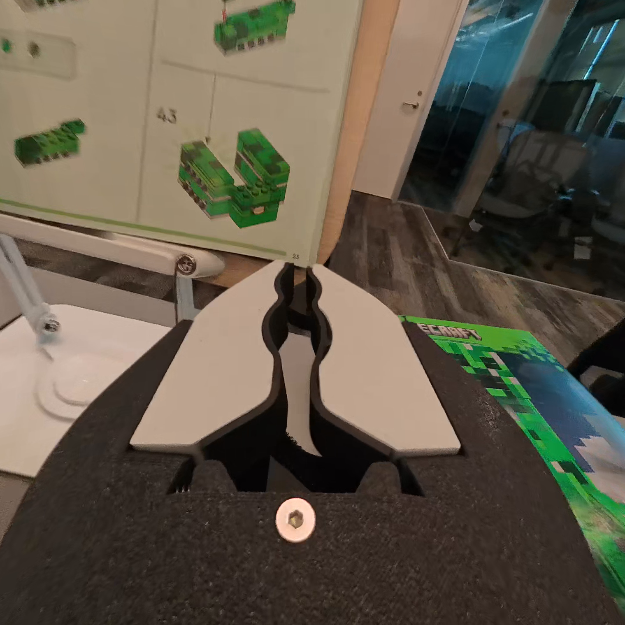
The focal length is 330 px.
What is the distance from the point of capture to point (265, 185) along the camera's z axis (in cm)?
16.8

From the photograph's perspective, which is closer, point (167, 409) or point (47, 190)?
point (167, 409)

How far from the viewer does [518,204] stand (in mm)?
2478

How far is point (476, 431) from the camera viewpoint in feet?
0.228

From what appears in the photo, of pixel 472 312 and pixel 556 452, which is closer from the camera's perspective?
pixel 556 452

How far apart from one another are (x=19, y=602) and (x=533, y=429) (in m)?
0.294

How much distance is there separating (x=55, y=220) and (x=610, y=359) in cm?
113.3

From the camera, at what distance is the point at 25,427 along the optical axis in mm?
246

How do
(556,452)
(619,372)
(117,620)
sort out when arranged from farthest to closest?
1. (619,372)
2. (556,452)
3. (117,620)

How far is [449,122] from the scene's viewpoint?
10.459ft

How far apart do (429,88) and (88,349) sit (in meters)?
3.562

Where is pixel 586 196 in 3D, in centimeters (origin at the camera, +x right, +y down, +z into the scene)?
(223.1, -97.1, 275.2)

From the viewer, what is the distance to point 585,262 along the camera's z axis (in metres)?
2.745

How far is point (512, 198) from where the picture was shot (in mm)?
2514

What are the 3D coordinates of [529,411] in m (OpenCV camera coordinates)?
(0.167, 0.074, 0.271)

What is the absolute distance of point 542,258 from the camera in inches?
112.40

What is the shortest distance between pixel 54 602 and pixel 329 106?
0.185 m

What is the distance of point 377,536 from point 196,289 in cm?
114.7

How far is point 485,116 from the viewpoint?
123.29 inches

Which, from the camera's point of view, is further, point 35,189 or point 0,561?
point 35,189

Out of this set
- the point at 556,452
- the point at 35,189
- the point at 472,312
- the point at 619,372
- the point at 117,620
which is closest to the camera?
the point at 117,620

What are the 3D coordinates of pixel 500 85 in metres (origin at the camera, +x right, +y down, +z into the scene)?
(1.726, -2.110, 2.992)

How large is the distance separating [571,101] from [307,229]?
11.535ft
